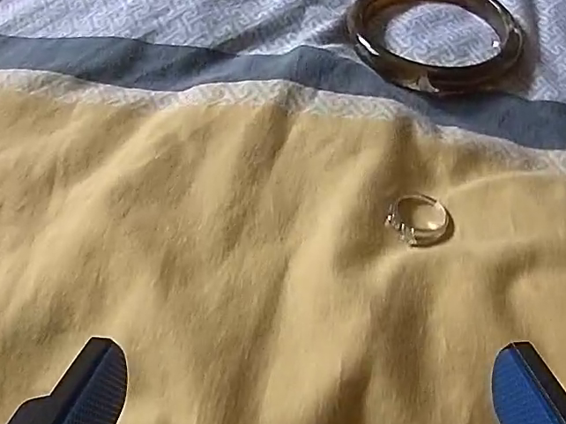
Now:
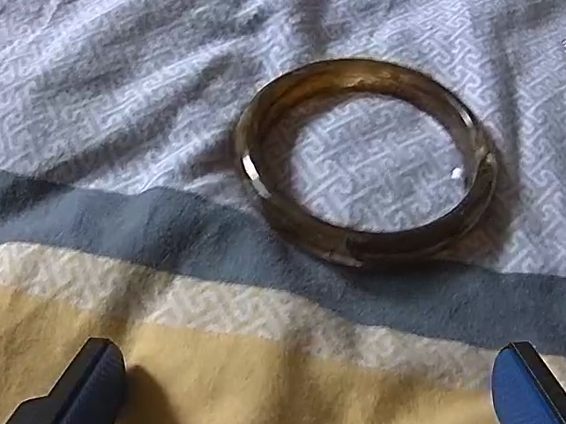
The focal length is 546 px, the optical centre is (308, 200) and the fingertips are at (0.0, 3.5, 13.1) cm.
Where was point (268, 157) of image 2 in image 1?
[370, 33]
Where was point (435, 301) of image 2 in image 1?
[487, 114]
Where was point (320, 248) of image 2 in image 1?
[409, 79]
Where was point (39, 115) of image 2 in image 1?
[208, 11]
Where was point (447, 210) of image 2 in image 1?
[490, 57]
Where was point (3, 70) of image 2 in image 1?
out of view
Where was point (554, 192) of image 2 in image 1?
[564, 57]
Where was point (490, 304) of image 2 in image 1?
[525, 117]
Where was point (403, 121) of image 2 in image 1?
[457, 16]
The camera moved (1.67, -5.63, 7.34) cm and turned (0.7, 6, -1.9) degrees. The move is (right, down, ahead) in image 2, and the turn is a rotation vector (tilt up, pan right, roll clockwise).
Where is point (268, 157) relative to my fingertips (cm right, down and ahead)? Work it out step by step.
Match in image 1: (370, 33)
Lens distortion: too large to triangulate
Depth by eye ≈ 15.4 cm
Right of the camera = (x - centre x) × depth / focal length = (268 - 308) × 15.4 / 546 = -1.1 cm
Down from the camera = (y - centre y) × depth / focal length = (157 - 200) × 15.4 / 546 = -1.2 cm
Offset = (right, down, depth) - fingertips = (-1.1, -1.2, 15.4) - (0.0, 3.5, 13.1) = (-1.1, -4.7, 2.3) cm
Between the fingers? no
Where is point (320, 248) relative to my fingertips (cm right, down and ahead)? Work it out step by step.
Match in image 1: (409, 79)
Lens distortion: small
Without the rotation = (409, 79) rotated by (-0.7, -6, 1.9) degrees = (354, 90)
Shift in y = 90 - 248 = -158 px
Pixels from centre = 90 - 200 = -110 px
Depth = (focal length × move down - pixels from centre × move ahead) / shift = (546 × (-5.63) - (-110) × 7.34) / (-158) = (-3073.98 - (-807.4)) / (-158) = -2266.58 / (-158) = 14.3 cm
Right of the camera = (x - centre x) × depth / focal length = (320 - 308) × 14.3 / 546 = 0.3 cm
Down from the camera = (y - centre y) × depth / focal length = (248 - 200) × 14.3 / 546 = 1.3 cm
Offset = (right, down, depth) - fingertips = (0.3, 1.3, 14.3) - (0.0, 3.5, 13.1) = (0.3, -2.2, 1.2) cm
Between the fingers? no
